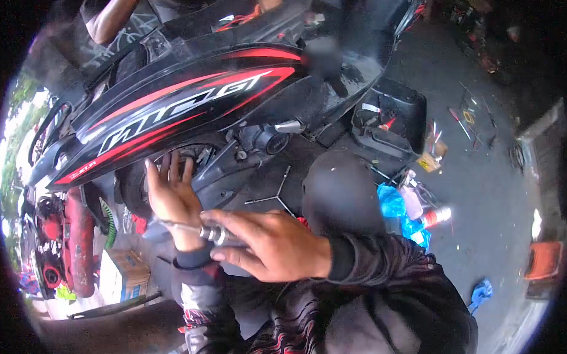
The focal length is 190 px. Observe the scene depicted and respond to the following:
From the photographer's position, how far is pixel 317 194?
0.292 meters

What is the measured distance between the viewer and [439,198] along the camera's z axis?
664 mm

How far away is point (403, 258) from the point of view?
0.244 meters

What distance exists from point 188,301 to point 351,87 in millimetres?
784

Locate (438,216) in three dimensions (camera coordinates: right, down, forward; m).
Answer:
(0.691, 0.174, 0.610)

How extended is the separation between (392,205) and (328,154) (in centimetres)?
53.7

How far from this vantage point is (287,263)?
0.183m

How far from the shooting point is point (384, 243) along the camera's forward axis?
0.840 ft

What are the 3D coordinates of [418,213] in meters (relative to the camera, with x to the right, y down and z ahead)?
(0.584, 0.155, 0.646)

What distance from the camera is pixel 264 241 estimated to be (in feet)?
0.565

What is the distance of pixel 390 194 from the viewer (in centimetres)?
68.7

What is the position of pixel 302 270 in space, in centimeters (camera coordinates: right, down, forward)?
(2.2, 10.7, 19.6)

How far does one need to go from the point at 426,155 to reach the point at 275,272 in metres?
0.847

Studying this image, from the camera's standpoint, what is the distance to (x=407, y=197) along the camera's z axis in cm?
67.5

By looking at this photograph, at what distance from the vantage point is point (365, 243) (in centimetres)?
23.9

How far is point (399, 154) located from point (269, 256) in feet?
2.396
